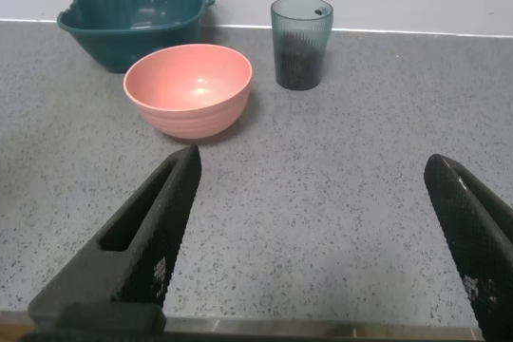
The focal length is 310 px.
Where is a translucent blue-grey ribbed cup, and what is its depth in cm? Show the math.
Position in the image: (302, 47)
Edges: (274, 45), (326, 45)
Apparent size = 326 − 274 = 52 px
Physical size ≈ 7.2 cm
Depth = focal length × physical size / apparent size = 310 × 7.2 / 52 = 42.9 cm
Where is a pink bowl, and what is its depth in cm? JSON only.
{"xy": [188, 81], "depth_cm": 42.6}
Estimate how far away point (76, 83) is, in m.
0.473
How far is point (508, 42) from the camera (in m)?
0.605
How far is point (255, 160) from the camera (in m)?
0.366
